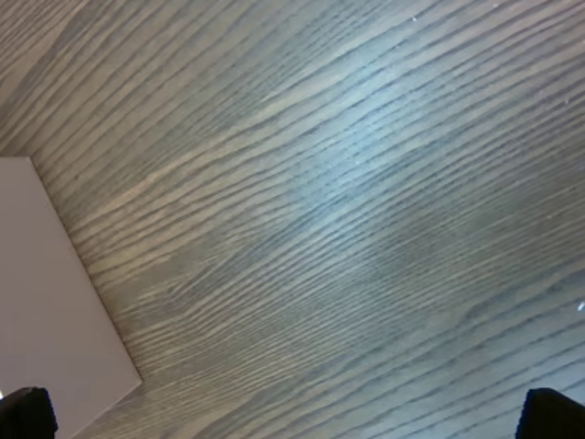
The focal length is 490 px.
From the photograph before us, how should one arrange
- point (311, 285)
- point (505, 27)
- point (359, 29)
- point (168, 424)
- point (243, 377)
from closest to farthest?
point (505, 27), point (359, 29), point (311, 285), point (243, 377), point (168, 424)

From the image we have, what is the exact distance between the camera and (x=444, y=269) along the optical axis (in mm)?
280

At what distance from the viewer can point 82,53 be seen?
0.329 meters

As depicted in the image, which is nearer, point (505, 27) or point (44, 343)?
point (505, 27)

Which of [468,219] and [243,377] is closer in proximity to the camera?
[468,219]

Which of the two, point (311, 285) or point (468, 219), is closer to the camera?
point (468, 219)

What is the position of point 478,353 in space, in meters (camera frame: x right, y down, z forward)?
(0.107, 0.077, 0.281)

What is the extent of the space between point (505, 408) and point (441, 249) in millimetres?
99

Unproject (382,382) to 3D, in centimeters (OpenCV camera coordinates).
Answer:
(5.5, 10.0, 29.9)

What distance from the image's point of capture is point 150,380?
1.138 ft

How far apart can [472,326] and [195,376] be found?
186 millimetres

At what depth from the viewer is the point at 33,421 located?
0.087 meters

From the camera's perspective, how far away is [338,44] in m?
0.282

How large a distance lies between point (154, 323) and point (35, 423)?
0.259 meters

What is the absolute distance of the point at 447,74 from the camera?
26.7 cm

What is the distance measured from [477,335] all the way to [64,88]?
0.312 meters

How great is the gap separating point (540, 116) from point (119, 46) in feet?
0.840

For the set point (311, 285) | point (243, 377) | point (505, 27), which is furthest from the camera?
point (243, 377)

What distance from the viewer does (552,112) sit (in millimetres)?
256

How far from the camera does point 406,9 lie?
10.59 inches

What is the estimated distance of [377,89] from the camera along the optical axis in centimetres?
27.8

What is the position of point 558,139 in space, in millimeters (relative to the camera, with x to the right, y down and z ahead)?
(137, -41, 256)

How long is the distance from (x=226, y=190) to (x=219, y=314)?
0.083 m
